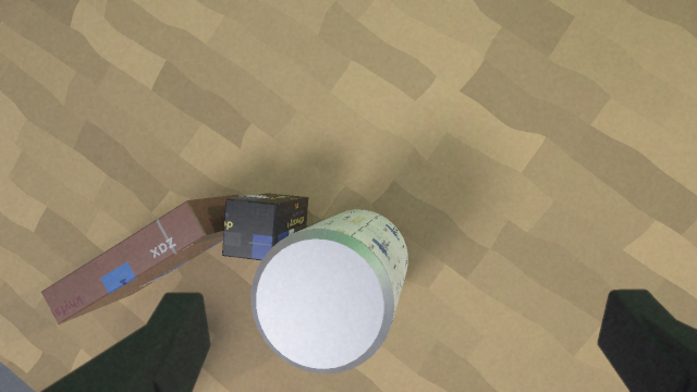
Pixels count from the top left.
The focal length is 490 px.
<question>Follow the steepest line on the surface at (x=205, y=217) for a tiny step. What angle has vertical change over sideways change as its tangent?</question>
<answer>90 deg</answer>
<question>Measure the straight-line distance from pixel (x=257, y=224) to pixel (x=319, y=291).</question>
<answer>0.073 m</answer>
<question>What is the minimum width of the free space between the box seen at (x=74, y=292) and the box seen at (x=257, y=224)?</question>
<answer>0.009 m</answer>
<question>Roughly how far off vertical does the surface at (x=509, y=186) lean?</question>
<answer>90 deg</answer>
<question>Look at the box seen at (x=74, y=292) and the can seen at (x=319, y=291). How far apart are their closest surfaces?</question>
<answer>0.046 m</answer>
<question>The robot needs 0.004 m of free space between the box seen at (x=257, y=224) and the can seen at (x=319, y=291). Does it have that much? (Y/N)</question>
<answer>Y</answer>
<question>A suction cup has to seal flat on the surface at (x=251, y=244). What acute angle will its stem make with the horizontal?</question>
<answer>90 deg</answer>
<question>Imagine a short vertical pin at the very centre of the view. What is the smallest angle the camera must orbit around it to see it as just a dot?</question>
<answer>10 deg</answer>
